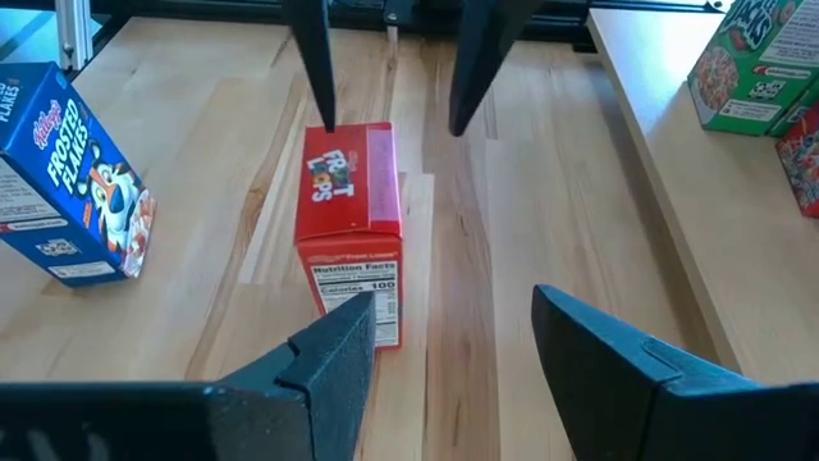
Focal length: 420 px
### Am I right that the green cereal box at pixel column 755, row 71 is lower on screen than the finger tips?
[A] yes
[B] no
B

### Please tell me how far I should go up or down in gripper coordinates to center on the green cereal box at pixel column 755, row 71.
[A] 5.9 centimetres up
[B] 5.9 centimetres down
A

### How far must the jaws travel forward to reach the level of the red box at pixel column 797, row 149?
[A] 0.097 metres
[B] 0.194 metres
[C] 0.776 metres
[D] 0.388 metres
B

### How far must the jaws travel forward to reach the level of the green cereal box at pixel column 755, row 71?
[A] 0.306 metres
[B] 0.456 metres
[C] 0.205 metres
C

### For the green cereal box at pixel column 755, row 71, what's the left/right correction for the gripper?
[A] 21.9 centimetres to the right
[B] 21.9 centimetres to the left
A

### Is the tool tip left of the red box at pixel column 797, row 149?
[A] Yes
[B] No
A

